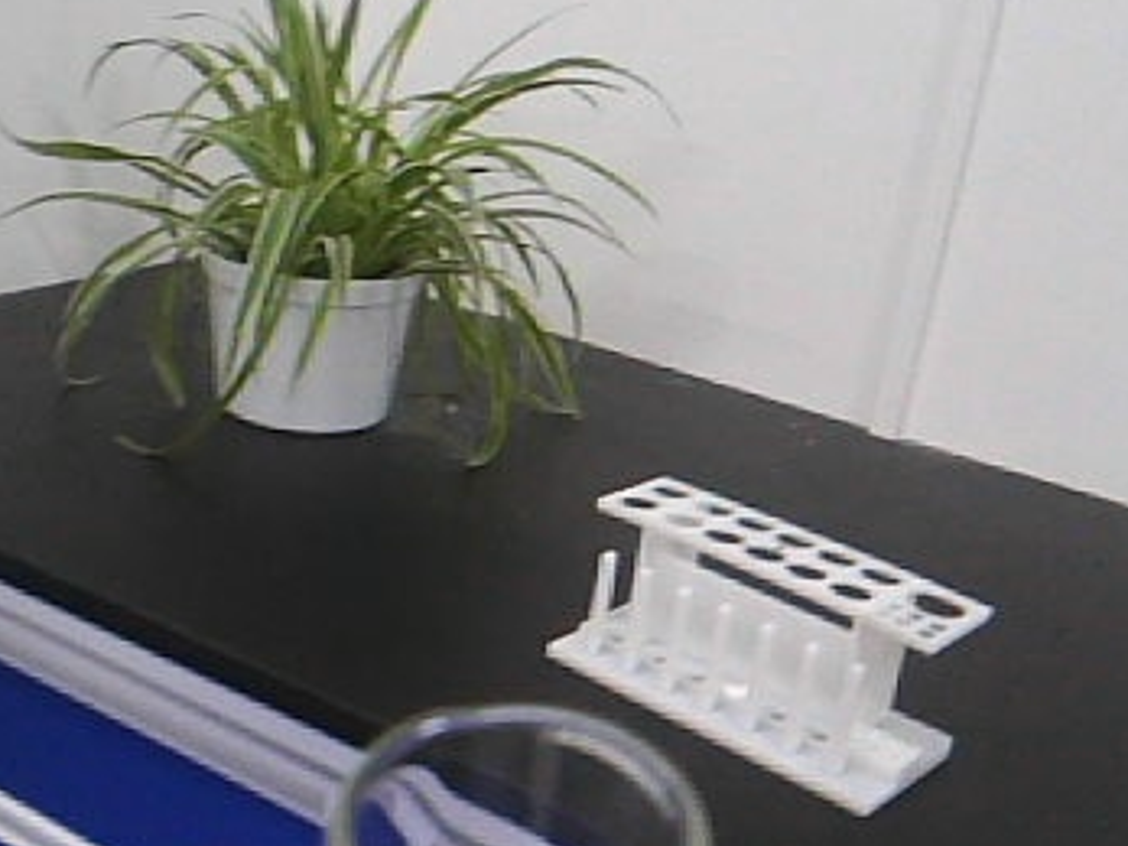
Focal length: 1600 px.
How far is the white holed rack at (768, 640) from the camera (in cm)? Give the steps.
Physical size ≈ 13.4 cm
Edge pixels: (725, 745), (812, 534)
Size in pixels = √((812 − 725)² + (745 − 534)²) = 228 px
Depth = focal length × physical size ÷ size in pixels = 1600 × 13.4 ÷ 228 = 94.0 cm
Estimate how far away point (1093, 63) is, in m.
1.276
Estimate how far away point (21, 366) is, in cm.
132.4
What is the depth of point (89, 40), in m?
1.489
